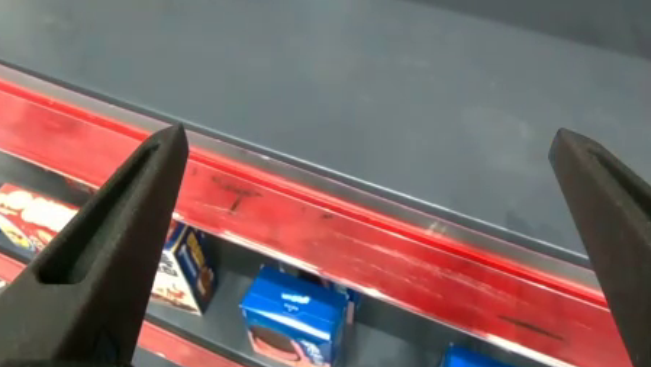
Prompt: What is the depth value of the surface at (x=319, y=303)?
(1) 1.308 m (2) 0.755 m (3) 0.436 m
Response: 3

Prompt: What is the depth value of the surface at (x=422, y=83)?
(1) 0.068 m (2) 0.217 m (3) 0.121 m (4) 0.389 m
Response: 2

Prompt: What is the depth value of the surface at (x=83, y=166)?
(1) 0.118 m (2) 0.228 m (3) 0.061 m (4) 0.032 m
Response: 2

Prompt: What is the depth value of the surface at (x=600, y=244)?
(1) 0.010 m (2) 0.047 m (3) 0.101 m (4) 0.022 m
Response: 3

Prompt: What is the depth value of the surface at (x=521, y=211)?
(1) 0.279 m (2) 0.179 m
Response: 2

